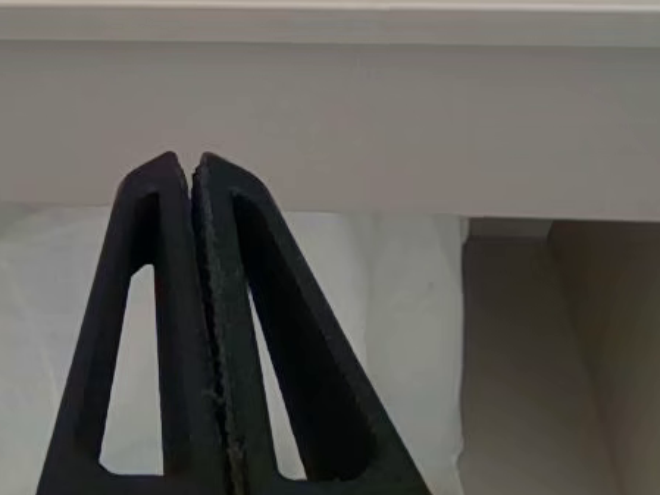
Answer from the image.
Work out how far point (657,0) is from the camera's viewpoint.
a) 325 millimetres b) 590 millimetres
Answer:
a
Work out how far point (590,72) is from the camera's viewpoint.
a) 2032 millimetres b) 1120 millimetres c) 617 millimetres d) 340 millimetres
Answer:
d
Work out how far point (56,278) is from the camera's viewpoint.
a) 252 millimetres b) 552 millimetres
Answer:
b
